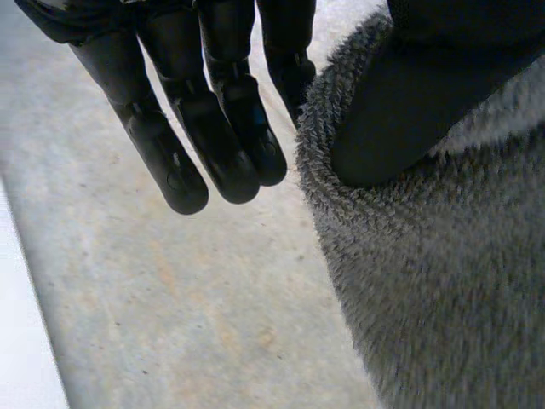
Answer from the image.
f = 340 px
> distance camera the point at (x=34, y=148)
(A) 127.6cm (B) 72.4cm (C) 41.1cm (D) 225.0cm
B
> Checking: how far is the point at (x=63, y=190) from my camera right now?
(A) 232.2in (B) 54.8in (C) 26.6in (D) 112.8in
C
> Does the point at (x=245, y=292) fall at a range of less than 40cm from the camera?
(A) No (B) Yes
A
